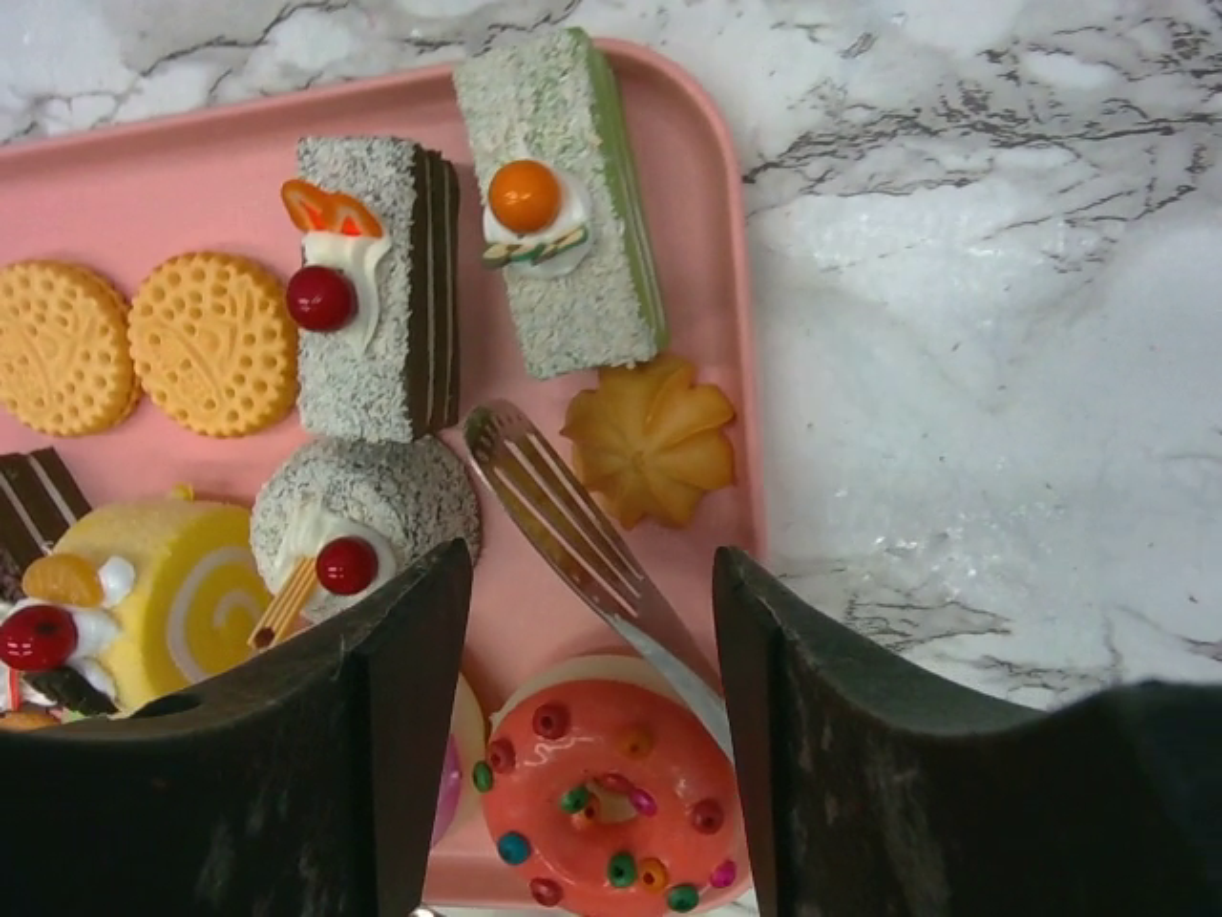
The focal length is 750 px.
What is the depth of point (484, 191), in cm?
14.7
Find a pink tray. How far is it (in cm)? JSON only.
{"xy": [117, 199], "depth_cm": 20.0}
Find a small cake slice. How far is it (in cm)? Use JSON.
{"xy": [566, 234], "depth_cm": 14.2}
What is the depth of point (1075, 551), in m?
0.18
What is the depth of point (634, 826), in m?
0.18
